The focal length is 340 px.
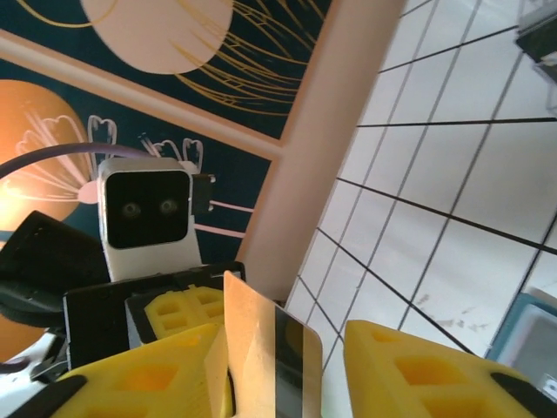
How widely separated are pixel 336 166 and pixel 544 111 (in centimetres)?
39.3

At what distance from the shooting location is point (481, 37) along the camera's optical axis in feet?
1.26

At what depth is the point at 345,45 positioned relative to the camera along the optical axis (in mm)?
658

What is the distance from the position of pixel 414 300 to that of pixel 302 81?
469 mm

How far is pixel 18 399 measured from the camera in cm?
29.5

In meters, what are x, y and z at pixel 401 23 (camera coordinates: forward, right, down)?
(0.583, 0.211, -0.322)

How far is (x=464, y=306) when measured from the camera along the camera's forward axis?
299mm

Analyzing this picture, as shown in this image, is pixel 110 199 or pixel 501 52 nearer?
pixel 110 199

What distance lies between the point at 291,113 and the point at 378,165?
9.17 inches

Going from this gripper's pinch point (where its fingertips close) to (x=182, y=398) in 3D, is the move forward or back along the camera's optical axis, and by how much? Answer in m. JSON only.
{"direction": "back", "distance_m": 0.036}

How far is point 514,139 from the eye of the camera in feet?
1.00

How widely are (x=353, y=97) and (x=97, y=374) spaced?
692 millimetres

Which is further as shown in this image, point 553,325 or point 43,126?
point 43,126

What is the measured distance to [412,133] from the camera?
1.495ft

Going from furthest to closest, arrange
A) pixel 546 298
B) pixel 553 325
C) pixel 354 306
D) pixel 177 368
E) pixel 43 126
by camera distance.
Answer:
1. pixel 43 126
2. pixel 354 306
3. pixel 546 298
4. pixel 553 325
5. pixel 177 368

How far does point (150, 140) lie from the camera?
628mm

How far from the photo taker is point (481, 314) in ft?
0.92

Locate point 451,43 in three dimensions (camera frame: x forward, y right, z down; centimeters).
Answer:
(43.6, 22.2, -21.7)

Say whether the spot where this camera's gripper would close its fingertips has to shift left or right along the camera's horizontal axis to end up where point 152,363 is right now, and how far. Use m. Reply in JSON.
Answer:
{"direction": "left", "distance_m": 0.028}

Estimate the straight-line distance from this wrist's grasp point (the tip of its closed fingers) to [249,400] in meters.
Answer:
0.03

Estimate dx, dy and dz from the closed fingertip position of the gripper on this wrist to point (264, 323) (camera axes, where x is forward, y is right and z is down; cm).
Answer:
(0.0, -0.6, -0.4)

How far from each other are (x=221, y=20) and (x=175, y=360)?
66.4 centimetres

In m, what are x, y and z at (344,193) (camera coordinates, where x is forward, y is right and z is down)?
(0.590, 0.113, -0.032)

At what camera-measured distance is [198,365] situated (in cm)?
6.7

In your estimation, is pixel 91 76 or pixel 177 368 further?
pixel 91 76

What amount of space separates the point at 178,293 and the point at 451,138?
1.135 feet

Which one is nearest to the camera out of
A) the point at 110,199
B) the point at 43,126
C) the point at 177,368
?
the point at 177,368
